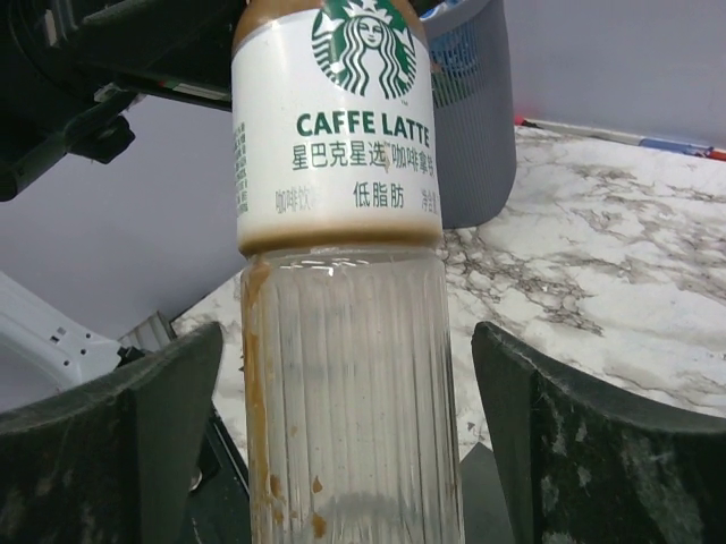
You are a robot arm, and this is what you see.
the spot at column 557, row 383 vs the spot at column 658, row 27, which is further away -> the spot at column 658, row 27
how far past the spot at column 313, row 222 is the spot at column 699, row 36, depth-wise -> 17.3 in
Give me the depth of the spot at column 506, row 452. -> 4.2 in
How much distance separates the camera from the spot at column 169, row 19? -> 4.7 in
How far off is the spot at column 604, row 428 from whoever took this picture? -> 2.5 in
distance from the spot at column 506, row 452 to the spot at column 557, row 383? -> 1.1 in
dist the spot at column 604, row 428 to the spot at column 699, row 36? -> 27.3 in
